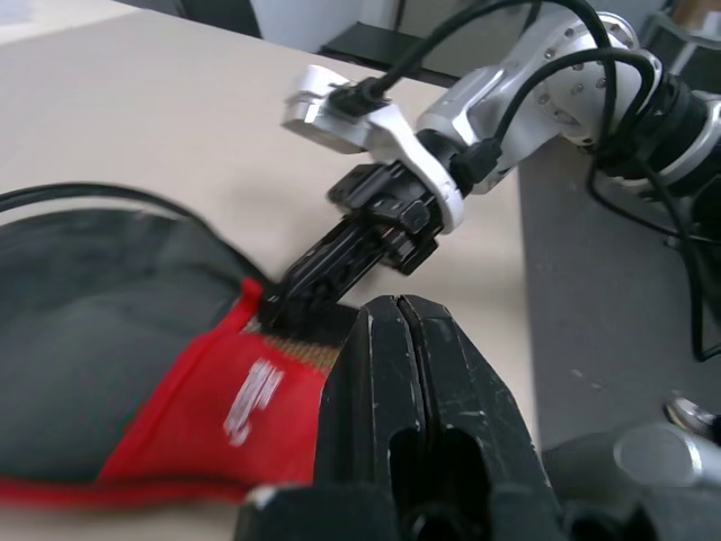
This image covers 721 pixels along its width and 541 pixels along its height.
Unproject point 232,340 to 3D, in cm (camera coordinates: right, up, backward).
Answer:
(-6.0, -3.2, -21.4)

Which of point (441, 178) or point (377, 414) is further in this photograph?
point (441, 178)

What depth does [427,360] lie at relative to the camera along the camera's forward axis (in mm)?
70

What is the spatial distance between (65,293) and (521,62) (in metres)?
0.275

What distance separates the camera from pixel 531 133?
0.256 m

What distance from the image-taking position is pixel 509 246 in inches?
14.54

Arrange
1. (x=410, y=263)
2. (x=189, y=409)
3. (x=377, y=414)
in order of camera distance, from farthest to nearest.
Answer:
1. (x=410, y=263)
2. (x=189, y=409)
3. (x=377, y=414)

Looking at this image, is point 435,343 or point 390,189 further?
point 390,189

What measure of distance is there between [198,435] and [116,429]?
0.037 meters

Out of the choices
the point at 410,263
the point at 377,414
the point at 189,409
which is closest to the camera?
the point at 377,414

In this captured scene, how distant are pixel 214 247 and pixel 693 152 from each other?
288 millimetres

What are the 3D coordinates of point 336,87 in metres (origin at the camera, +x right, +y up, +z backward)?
(-0.010, 0.086, -0.203)

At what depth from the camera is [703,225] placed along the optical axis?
0.869 feet

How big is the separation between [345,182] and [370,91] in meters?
0.052

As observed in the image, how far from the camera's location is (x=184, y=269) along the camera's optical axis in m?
0.262

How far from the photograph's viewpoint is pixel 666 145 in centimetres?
25.1

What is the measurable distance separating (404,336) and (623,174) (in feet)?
0.864

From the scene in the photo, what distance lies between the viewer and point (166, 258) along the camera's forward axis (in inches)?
10.42

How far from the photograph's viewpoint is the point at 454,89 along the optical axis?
0.850 ft

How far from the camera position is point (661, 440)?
0.367 metres

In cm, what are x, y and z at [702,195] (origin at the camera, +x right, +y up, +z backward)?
(20.7, 4.7, -26.1)

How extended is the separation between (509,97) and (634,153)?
0.084 m
